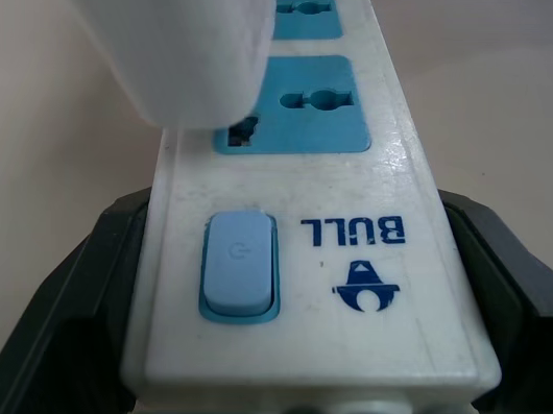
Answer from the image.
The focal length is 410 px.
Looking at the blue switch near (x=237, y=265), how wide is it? Around 12 mm
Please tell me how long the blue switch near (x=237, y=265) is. Around 18 mm
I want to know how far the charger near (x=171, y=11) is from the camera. Around 56 mm
